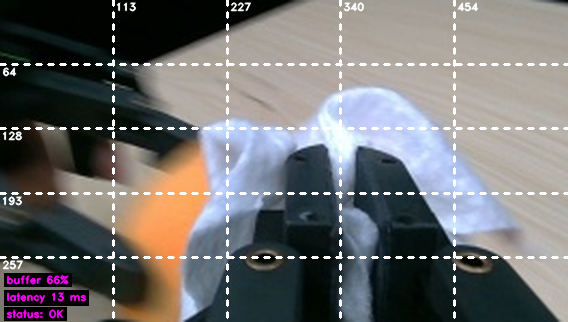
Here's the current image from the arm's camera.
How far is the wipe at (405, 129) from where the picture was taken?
The range from the camera to the wipe at (405, 129) is 11.0 centimetres.
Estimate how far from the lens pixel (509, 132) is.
In camera coordinates, pixel (509, 132) has a depth of 33.4 centimetres.
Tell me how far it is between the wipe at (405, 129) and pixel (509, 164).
The segment joining the wipe at (405, 129) and pixel (509, 164) has a length of 23.1 centimetres.
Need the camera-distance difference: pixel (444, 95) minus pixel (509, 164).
The difference in camera distance, pixel (444, 95) minus pixel (509, 164), is 7.9 centimetres.
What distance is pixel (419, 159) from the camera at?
The z-distance from the camera to pixel (419, 159) is 11.0 centimetres.
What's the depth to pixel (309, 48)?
The range from the camera to pixel (309, 48) is 50.6 centimetres.
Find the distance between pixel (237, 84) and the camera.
From the viewpoint of this photo, pixel (237, 84) is 46.3 centimetres away.
